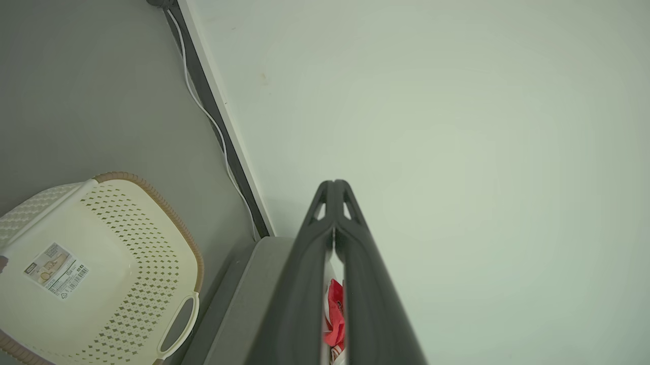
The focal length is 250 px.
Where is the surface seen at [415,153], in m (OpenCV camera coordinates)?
(0.228, -0.057, 0.614)

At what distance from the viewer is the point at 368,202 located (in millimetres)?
730

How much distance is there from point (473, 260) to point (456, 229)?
126mm

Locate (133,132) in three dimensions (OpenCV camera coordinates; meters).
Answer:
(-0.368, -0.086, 0.470)

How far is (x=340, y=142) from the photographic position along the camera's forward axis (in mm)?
629

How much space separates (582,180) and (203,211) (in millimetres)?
916

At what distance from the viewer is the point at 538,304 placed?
2.230 ft

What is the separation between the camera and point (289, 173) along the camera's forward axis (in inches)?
28.55

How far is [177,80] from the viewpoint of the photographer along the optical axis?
22.73 inches

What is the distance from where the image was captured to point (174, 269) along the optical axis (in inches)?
16.54

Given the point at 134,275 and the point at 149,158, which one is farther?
the point at 149,158

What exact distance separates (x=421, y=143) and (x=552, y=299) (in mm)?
592

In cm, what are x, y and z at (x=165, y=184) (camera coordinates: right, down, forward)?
(-34.8, 1.9, 54.0)

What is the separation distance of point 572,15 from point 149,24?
80.1 centimetres

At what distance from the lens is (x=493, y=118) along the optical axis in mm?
528

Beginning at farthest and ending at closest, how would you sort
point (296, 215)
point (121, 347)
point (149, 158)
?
point (296, 215) → point (149, 158) → point (121, 347)

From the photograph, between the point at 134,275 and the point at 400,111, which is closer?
the point at 134,275

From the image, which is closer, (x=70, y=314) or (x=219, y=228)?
(x=70, y=314)

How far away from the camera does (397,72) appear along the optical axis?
502 millimetres

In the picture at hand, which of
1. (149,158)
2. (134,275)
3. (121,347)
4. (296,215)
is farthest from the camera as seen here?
(296,215)

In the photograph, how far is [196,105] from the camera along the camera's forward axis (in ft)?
2.08

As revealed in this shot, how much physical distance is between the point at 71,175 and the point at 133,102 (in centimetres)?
17.7

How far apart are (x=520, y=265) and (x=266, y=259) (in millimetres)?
709
